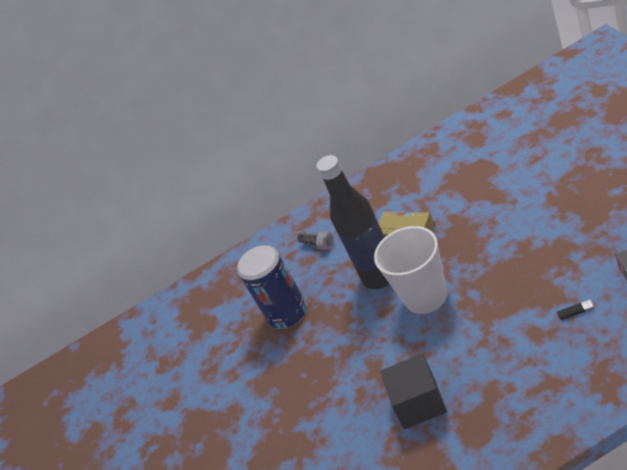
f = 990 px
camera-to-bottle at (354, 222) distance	1.38 metres
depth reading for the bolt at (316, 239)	1.56 metres
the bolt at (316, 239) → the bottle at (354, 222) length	0.19 metres
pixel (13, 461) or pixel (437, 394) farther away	pixel (13, 461)
